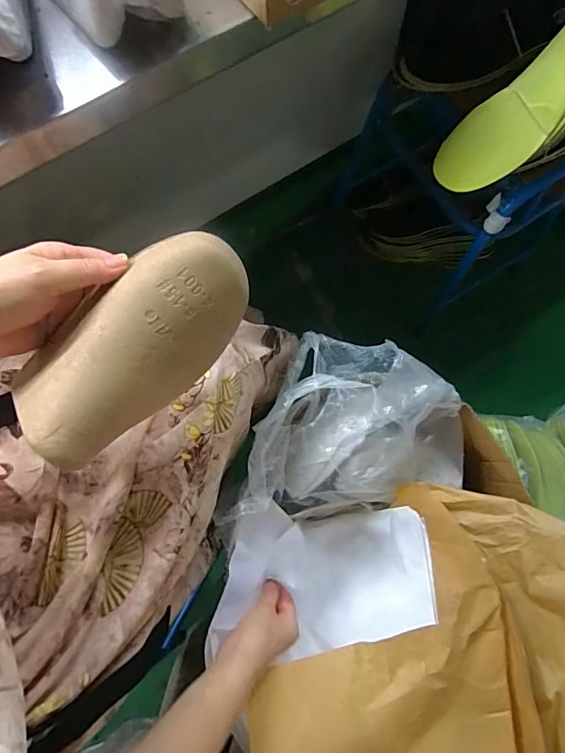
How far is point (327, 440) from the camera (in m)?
0.538
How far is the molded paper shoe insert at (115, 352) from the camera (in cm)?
32.3
